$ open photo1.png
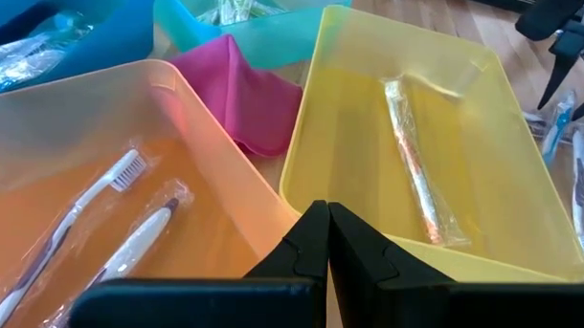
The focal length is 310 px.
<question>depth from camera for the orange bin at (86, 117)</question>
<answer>21.4 centimetres or so.</answer>
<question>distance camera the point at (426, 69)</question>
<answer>35.3 centimetres.</answer>
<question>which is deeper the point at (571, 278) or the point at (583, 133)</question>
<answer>The point at (583, 133) is farther.</answer>
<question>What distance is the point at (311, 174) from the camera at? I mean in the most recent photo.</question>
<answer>Approximately 26.3 centimetres.</answer>
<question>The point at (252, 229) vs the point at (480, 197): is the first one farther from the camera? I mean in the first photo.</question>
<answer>No.</answer>
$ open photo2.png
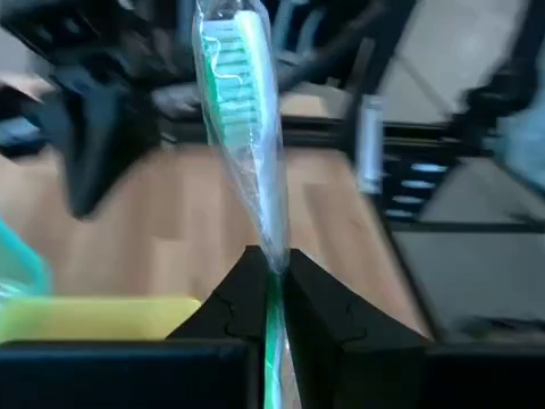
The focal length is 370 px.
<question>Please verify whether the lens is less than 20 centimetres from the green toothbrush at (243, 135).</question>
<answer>Yes.</answer>
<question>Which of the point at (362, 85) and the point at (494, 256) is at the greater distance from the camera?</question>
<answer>Probably the point at (494, 256).</answer>
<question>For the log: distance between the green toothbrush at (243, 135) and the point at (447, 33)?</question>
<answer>That's roughly 425.4 centimetres.</answer>
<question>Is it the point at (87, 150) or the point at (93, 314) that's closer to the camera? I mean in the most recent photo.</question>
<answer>The point at (87, 150) sits closer.</answer>
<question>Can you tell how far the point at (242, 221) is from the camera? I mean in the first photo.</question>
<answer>Approximately 21.9 centimetres.</answer>
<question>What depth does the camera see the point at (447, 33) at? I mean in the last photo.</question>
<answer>Looks like 366.0 centimetres.</answer>
